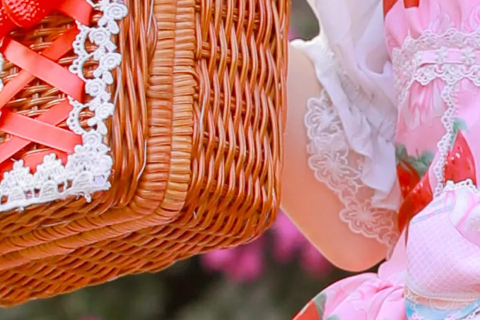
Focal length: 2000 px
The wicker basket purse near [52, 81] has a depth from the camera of 84.6 cm.
